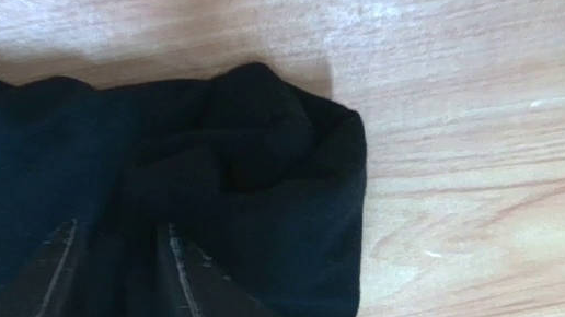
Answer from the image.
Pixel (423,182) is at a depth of 7.2 inches.
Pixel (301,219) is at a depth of 6.3 inches.
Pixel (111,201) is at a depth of 6.7 inches.
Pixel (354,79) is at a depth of 6.7 inches.
